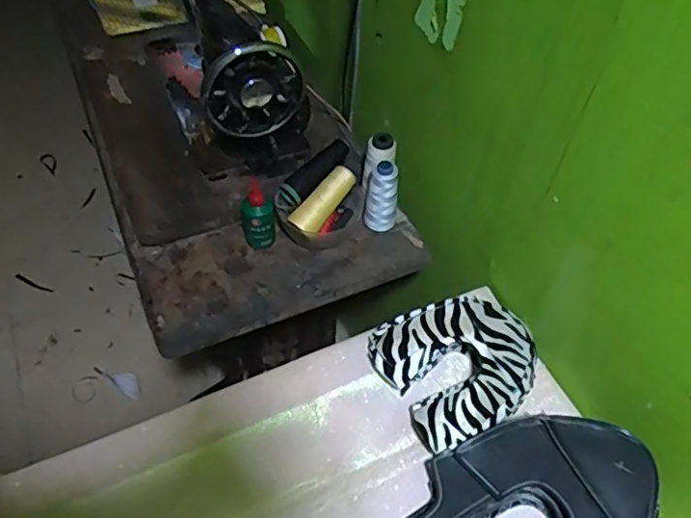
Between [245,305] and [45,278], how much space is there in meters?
1.216

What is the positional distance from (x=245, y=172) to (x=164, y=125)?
0.574 feet

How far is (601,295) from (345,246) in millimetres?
372

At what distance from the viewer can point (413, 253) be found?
2.800ft

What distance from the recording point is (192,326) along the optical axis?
2.486ft

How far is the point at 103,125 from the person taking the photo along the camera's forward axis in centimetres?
97.6

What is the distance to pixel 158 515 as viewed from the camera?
0.612 metres

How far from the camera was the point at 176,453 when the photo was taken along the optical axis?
639 millimetres

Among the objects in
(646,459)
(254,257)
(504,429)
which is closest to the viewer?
(646,459)

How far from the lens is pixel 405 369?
665 mm

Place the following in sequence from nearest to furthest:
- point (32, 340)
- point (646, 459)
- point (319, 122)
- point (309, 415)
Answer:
point (646, 459) < point (309, 415) < point (319, 122) < point (32, 340)

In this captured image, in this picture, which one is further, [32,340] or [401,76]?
[32,340]

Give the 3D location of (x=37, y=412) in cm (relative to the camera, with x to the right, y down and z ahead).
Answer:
(-76.5, 38.2, 147.6)

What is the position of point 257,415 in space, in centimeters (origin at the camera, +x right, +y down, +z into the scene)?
(-10.0, 18.0, 67.0)

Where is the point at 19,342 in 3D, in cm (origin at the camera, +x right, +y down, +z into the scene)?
(-87.2, 22.4, 159.5)

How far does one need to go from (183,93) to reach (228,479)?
0.669 metres

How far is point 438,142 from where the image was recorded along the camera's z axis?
822 millimetres

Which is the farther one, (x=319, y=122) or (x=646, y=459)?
(x=319, y=122)

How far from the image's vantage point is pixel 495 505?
0.591 metres

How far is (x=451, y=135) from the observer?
78.9 centimetres

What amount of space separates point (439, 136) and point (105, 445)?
570 millimetres

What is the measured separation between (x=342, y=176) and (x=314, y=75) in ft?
1.514

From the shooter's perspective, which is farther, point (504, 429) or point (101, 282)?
point (101, 282)
